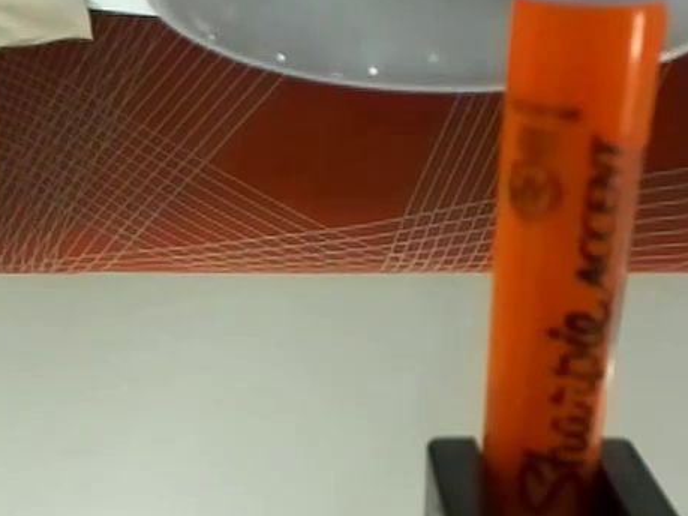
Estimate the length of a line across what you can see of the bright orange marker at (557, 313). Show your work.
True size: about 1.6 cm
Opposite edges: (492, 303), (616, 322)
Size in the image = sqrt((616 - 492)^2 + (322 - 303)^2) = 125 px
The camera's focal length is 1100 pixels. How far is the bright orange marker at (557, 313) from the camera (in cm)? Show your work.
Distance = focal length * true size / size in the image = 1100 * 1.6 / 125 = 14.1 cm
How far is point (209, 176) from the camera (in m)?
1.309
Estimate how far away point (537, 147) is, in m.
0.136
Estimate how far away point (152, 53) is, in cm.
133.1
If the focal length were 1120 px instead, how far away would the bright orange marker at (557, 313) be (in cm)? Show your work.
Distance = focal length * true size / size in the image = 1120 * 1.6 / 125 = 14.3 cm
